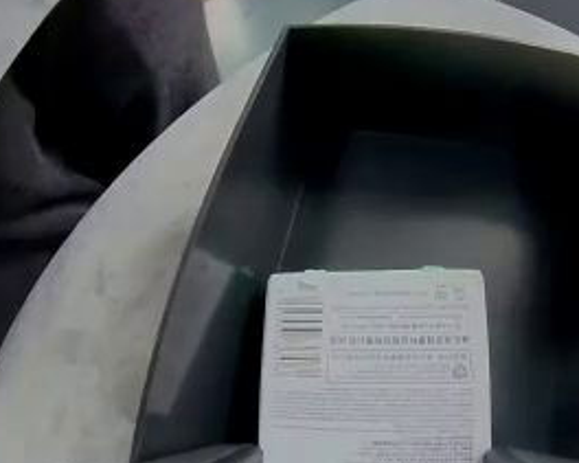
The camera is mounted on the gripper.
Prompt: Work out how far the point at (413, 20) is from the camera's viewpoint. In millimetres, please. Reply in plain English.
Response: Relative to the camera, the point at (413, 20) sits at a depth of 190 mm.

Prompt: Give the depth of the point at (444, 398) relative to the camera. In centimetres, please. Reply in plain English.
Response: From the lens, the point at (444, 398) is about 7.9 cm away.

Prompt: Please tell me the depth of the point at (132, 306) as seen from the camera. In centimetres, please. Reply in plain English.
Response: Along the camera's viewing axis, the point at (132, 306) is 15.2 cm out.

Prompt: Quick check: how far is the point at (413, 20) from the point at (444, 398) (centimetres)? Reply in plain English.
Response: Straight-line distance, the point at (413, 20) to the point at (444, 398): 21.9 cm.

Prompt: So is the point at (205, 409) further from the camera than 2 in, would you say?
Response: yes

